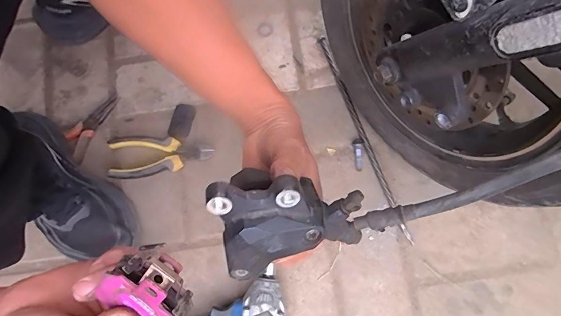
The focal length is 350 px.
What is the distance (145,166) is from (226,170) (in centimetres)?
11.7

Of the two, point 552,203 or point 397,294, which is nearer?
point 552,203

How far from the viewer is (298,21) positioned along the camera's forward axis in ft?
1.91

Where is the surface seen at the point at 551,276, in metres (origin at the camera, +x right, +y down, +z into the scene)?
(0.361, 0.158, 0.465)

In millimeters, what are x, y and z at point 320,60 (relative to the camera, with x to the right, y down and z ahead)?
(62, -151, 561)

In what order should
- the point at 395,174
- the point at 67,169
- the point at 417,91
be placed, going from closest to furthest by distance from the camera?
the point at 417,91 → the point at 67,169 → the point at 395,174

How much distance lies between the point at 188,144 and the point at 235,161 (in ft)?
0.25

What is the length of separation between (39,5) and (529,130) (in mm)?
643

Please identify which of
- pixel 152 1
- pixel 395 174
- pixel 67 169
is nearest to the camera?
pixel 152 1

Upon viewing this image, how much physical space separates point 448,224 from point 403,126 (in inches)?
6.17

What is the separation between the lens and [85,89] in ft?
1.85

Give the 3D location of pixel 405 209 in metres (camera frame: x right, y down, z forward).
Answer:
(0.088, 0.037, 0.249)

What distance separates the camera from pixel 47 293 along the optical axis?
228 millimetres

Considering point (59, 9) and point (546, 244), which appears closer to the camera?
point (546, 244)

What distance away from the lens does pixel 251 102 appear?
1.054 ft

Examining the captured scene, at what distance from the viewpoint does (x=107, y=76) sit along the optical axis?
1.864 ft

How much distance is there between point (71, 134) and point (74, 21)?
16.9 cm

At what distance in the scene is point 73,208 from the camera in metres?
0.44

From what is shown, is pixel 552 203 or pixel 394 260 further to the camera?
pixel 394 260

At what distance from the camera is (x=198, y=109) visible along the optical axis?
0.54 meters

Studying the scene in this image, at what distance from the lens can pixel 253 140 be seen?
0.33 metres

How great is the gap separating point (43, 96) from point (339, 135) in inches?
18.38

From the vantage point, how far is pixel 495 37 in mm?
216
